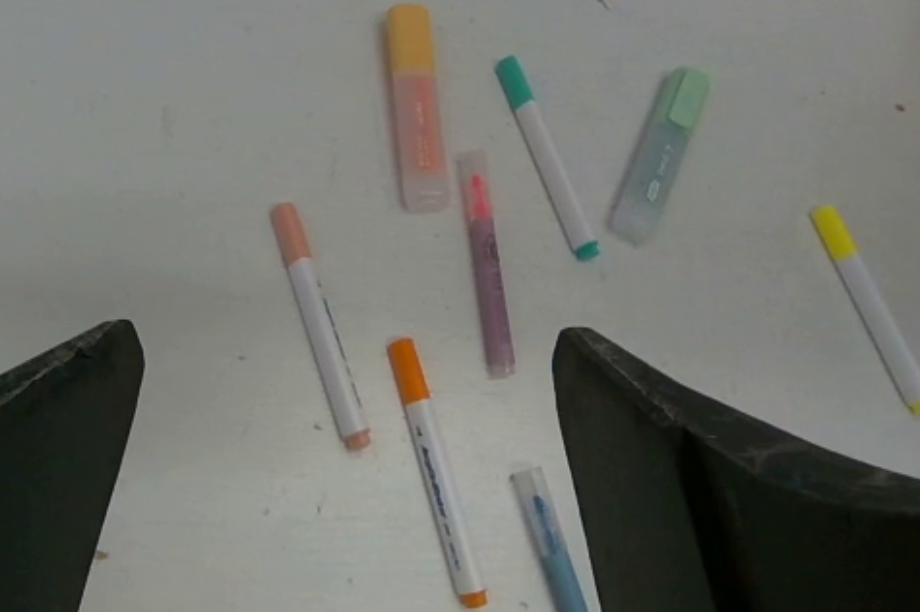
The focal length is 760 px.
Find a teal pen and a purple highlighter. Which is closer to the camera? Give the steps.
Teal pen: pixel (529, 483), depth ≈ 35.6 cm
Purple highlighter: pixel (473, 171), depth ≈ 40.2 cm
Compare the depths: 35.6 < 40.2
Answer: teal pen
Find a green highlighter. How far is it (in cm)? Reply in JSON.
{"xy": [680, 103], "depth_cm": 43.1}
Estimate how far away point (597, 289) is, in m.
0.399
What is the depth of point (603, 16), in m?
0.462
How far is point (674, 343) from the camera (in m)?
0.397
